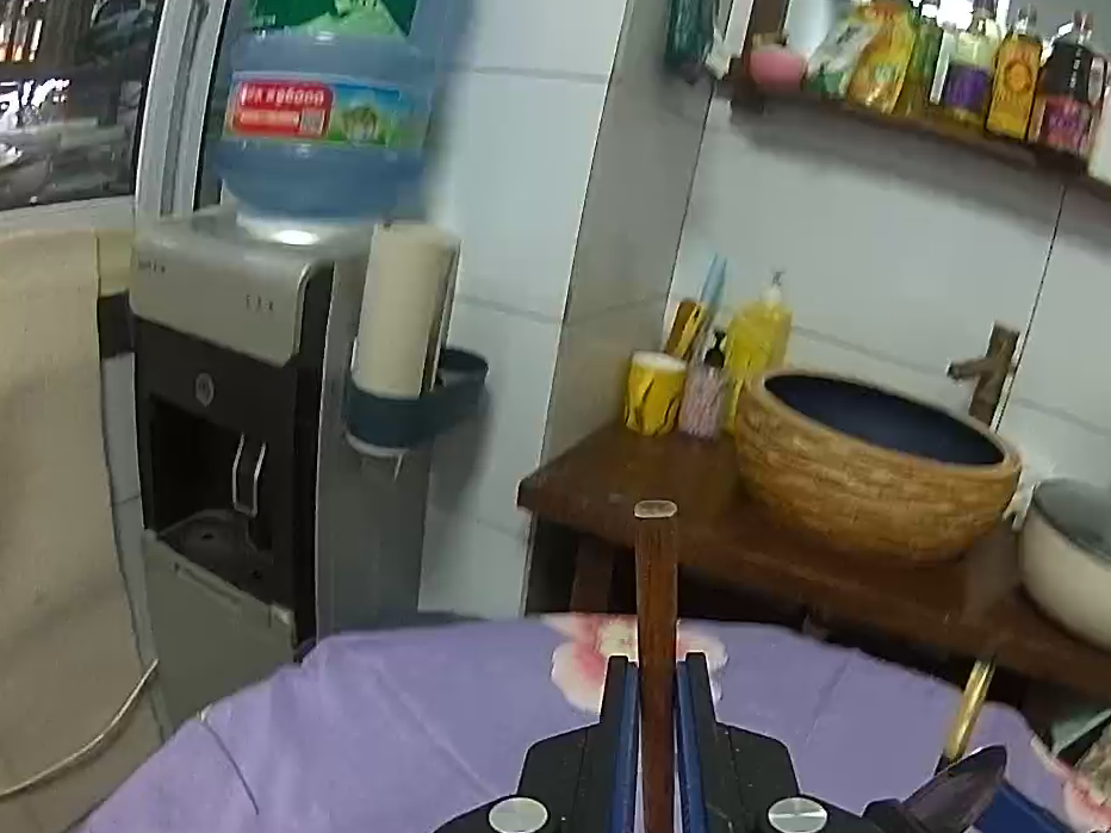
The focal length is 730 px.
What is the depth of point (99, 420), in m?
0.73
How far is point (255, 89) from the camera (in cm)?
60.3
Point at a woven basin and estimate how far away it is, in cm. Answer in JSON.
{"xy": [870, 467], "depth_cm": 76.8}
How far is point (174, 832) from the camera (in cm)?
31.5
